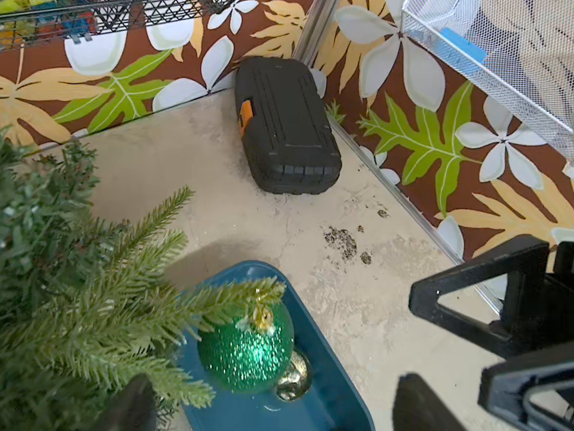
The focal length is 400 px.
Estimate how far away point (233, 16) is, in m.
0.64
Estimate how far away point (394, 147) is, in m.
0.78
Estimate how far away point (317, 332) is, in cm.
46.1
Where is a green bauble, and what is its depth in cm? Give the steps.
Location: (245, 351)
Edges: (209, 372), (293, 333)
Size in pixels = √((293 − 209)² + (372 − 333)²) = 93 px
Physical size ≈ 5.0 cm
Depth = focal length × physical size ÷ size in pixels = 400 × 5.0 ÷ 93 = 21.5 cm
